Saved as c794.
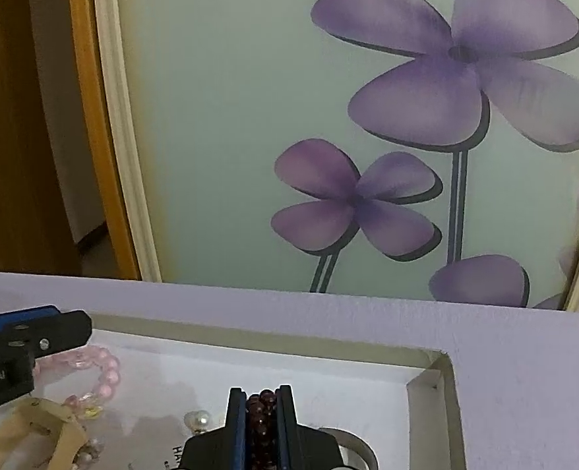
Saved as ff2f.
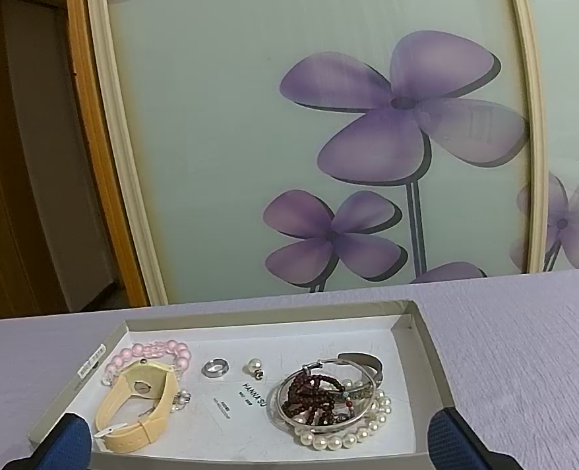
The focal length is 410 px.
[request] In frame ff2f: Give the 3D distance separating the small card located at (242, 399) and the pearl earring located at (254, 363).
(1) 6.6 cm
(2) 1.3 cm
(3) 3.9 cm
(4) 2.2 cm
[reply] (3) 3.9 cm
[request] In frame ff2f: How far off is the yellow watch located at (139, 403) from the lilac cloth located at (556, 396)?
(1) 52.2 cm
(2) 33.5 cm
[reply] (2) 33.5 cm
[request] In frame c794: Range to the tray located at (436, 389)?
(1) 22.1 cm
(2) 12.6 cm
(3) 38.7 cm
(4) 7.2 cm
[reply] (1) 22.1 cm
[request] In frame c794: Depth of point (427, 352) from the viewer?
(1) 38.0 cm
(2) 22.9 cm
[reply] (2) 22.9 cm
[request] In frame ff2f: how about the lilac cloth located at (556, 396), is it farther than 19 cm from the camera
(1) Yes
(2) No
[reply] (1) Yes
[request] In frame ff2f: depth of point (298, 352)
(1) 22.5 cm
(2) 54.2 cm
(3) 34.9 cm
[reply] (3) 34.9 cm
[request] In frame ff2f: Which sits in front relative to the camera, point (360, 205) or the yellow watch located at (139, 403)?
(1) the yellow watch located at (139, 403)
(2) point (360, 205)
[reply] (1) the yellow watch located at (139, 403)
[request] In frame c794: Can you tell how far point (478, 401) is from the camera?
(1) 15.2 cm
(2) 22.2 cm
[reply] (2) 22.2 cm
